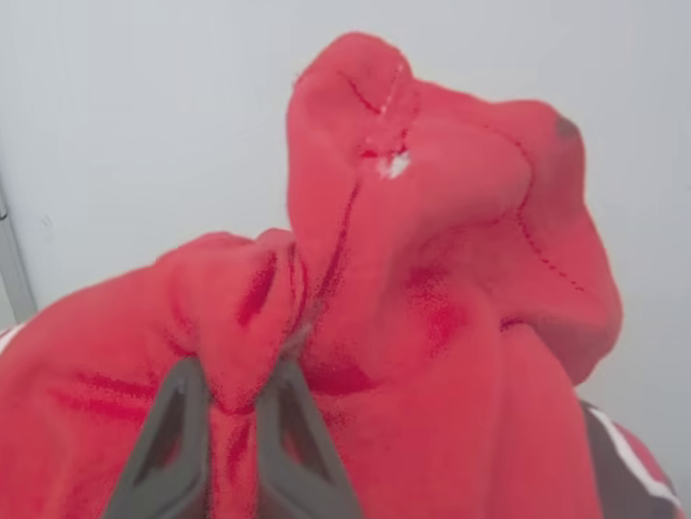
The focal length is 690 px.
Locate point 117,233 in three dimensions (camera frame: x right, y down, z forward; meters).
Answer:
(-0.213, -0.025, 0.622)

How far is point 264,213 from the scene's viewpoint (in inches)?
22.00

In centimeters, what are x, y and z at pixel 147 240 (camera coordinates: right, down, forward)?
(-18.0, -1.8, 61.0)

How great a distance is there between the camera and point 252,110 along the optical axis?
1.729 feet

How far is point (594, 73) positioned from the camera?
17.55 inches

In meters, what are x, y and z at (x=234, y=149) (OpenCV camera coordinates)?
(-0.089, -0.086, 0.545)

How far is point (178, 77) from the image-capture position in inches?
21.09

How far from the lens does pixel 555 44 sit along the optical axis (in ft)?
1.463

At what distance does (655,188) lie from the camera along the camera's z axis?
46.0cm

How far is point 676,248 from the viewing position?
18.44 inches

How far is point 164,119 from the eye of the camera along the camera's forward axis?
0.556m

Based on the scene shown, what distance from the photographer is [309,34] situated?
1.614 feet
